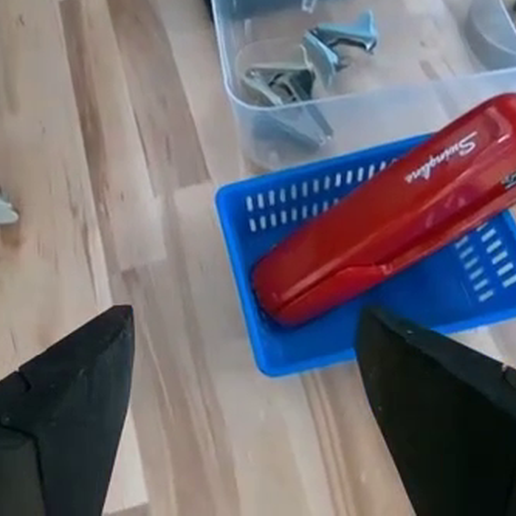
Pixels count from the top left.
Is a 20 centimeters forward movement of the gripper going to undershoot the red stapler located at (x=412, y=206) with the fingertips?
No.

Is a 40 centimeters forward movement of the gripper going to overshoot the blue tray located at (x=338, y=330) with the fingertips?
Yes.

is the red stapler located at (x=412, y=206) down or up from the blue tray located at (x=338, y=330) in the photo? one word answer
up

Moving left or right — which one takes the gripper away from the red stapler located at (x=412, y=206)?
left

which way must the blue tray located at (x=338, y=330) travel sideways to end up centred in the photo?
left

